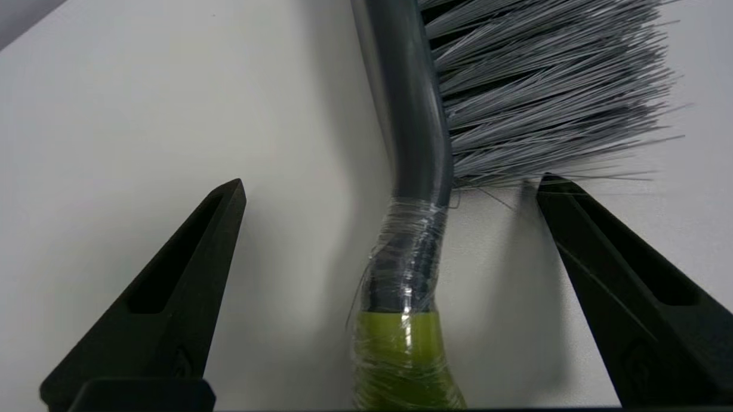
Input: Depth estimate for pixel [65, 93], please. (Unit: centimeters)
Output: 16.8cm
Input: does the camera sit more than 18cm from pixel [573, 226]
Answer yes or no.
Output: no
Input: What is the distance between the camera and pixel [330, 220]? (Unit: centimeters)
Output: 14.1cm
